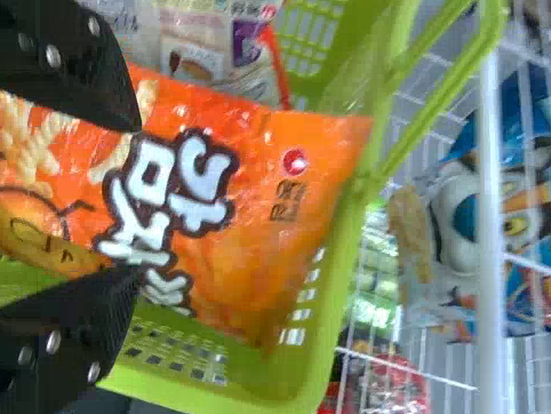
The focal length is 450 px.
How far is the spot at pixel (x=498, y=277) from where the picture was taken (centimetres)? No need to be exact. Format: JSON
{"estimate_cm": 20}
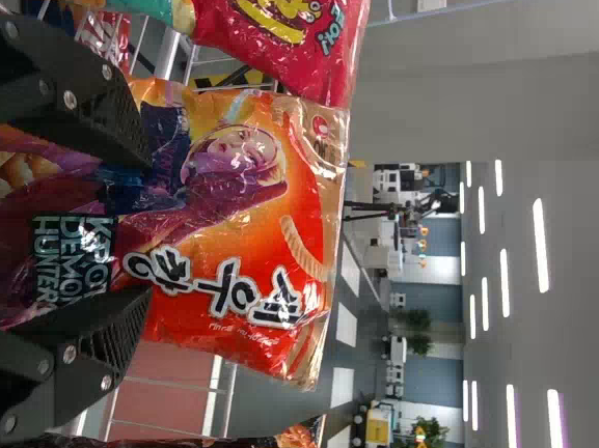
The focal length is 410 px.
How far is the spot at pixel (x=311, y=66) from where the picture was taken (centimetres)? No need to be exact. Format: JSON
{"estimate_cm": 25}
